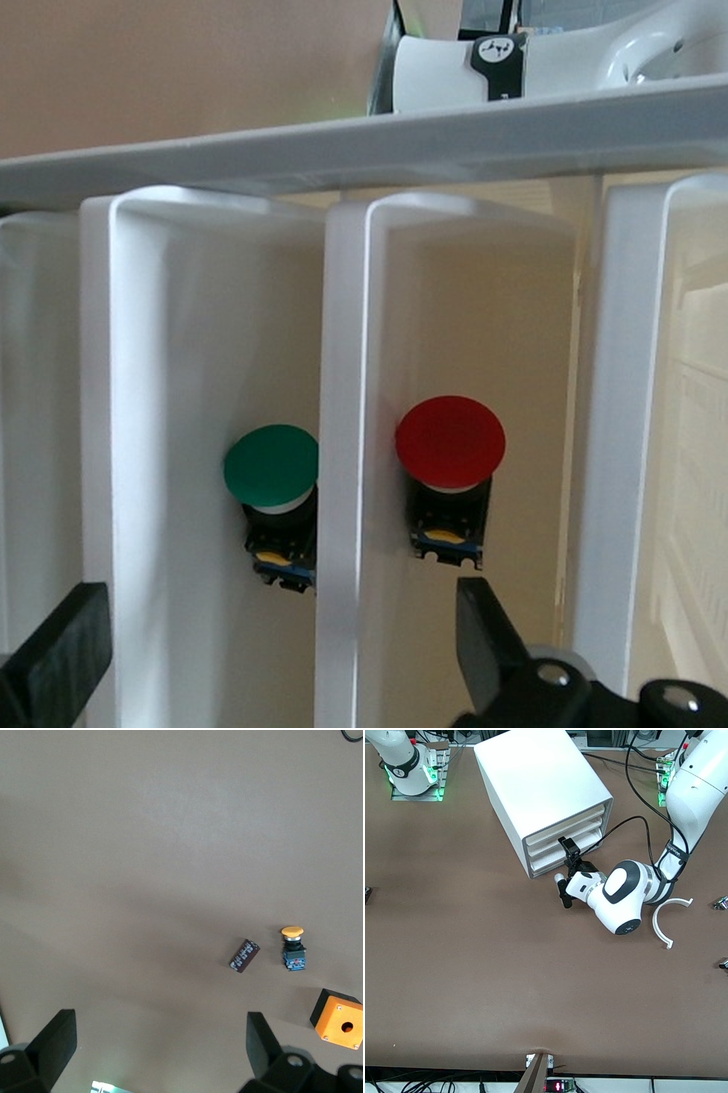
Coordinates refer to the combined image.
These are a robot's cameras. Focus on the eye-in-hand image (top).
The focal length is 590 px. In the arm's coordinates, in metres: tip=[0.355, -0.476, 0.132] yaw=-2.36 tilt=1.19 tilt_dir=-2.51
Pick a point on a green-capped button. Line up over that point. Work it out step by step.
Green-capped button: pixel (270, 466)
Where the gripper would land: (286, 592)
Gap right in the image ≈ 0.057 m (measured parallel to the ground, though from here the point appears left of the landing spot)
Gap up in the image ≈ 0.012 m
Image right, in the arm's axes = (cos(yaw), sin(yaw)) = (cos(-2.36), sin(-2.36)) = (-0.710, -0.704)
Image up, in the arm's axes = (-sin(yaw), cos(yaw)) = (0.704, -0.710)
Move = gap right × image right + gap up × image up = 0.057 × (-0.710, -0.704) + 0.012 × (0.704, -0.710) = (-0.032, -0.049) m
New position = tip + move = (0.355, -0.476) + (-0.032, -0.049) = (0.323, -0.525) m
Distance to move = √((-0.032)² + (-0.049)²) = 0.059 m
Lined up already (within 0.02 m)? 0.059 ≥ 0.02, so no
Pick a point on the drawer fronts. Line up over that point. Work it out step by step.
Drawer fronts: pixel (345, 457)
Where the gripper would land: (286, 592)
Gap right in the image ≈ 0.008 m
Gap up in the image ≈ 0.040 m
Image right, in the arm's axes = (cos(yaw), sin(yaw)) = (cos(-2.36), sin(-2.36)) = (-0.710, -0.704)
Image up, in the arm's axes = (-sin(yaw), cos(yaw)) = (0.704, -0.710)
Move = gap right × image right + gap up × image up = 0.008 × (-0.710, -0.704) + 0.040 × (0.704, -0.710) = (0.022, -0.034) m
New position = tip + move = (0.355, -0.476) + (0.022, -0.034) = (0.377, -0.510) m
Distance to move = √(0.022² + (-0.034)²) = 0.040 m
Lined up already (within 0.02 m)? 0.040 ≥ 0.02, so no
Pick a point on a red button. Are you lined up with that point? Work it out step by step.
Red button: pixel (451, 443)
Where the gripper would land: (286, 592)
Gap right in the image ≈ 0.067 m
Gap up in the image ≈ 0.025 m
Image right, in the arm's axes = (cos(yaw), sin(yaw)) = (cos(-2.36), sin(-2.36)) = (-0.710, -0.704)
Image up, in the arm's axes = (-sin(yaw), cos(yaw)) = (0.704, -0.710)
Move = gap right × image right + gap up × image up = 0.067 × (-0.710, -0.704) + 0.025 × (0.704, -0.710) = (-0.030, -0.065) m
New position = tip + move = (0.355, -0.476) + (-0.030, -0.065) = (0.325, -0.541) m
Distance to move = √((-0.030)² + (-0.065)²) = 0.072 m
Lined up (within 0.02 m)? 0.072 ≥ 0.02, so no
